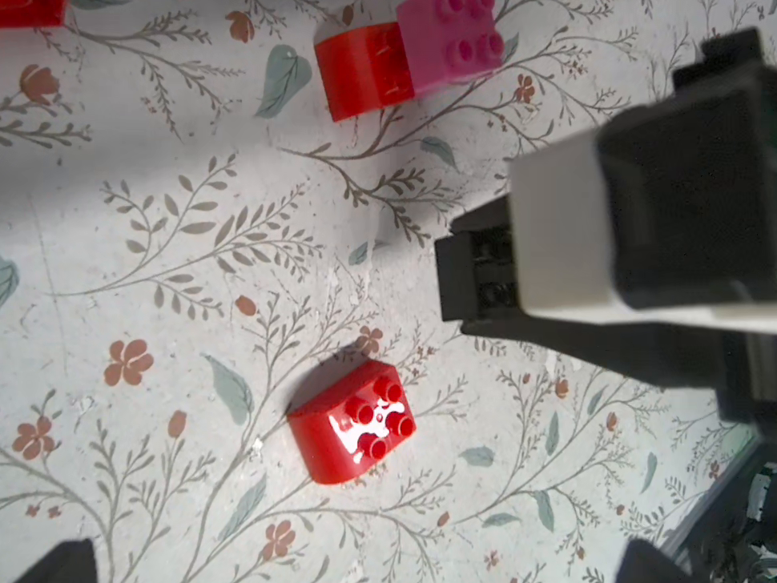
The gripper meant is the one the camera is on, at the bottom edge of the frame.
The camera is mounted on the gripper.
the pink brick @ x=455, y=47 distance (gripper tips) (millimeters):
163
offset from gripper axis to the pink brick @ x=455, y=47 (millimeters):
39 right, 65 up
